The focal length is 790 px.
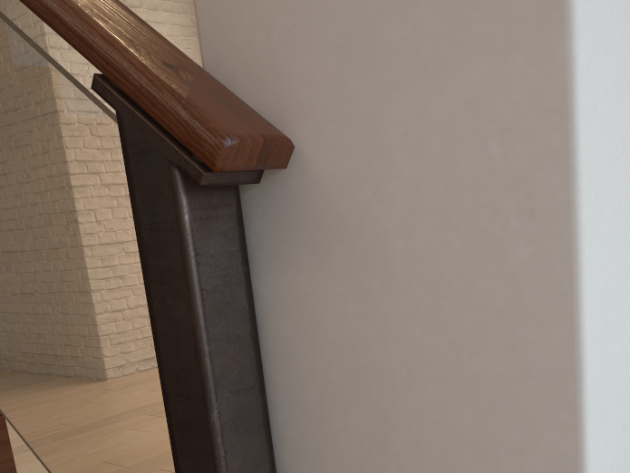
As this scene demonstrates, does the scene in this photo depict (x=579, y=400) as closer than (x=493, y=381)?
Yes

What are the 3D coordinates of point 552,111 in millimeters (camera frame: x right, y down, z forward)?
(199, -103, 694)

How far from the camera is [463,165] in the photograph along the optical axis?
0.75 metres

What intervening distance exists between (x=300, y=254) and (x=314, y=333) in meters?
0.09

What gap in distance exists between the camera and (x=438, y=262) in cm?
78

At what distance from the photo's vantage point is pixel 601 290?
28.1 inches

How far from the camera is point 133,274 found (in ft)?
3.32

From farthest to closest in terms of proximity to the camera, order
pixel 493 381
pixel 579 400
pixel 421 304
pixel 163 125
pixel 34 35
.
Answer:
pixel 34 35 → pixel 163 125 → pixel 421 304 → pixel 493 381 → pixel 579 400

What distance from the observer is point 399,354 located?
82cm

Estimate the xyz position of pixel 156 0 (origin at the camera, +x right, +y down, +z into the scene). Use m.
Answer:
(-1.06, -1.54, 5.84)

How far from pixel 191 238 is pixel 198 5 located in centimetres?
27

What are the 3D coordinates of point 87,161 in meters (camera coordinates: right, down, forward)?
(-0.28, -0.09, 1.04)

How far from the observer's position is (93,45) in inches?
36.5

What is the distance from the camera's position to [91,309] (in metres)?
1.08

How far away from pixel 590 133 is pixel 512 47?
10 cm

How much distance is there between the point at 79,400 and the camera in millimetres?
1136

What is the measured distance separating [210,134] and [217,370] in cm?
26

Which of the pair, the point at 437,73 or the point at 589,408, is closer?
the point at 589,408

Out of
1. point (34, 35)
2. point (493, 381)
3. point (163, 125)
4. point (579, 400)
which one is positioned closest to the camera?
point (579, 400)

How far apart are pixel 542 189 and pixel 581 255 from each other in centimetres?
7

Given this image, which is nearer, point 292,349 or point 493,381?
point 493,381

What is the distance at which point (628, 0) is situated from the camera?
76cm

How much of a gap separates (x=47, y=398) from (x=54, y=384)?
0.04m
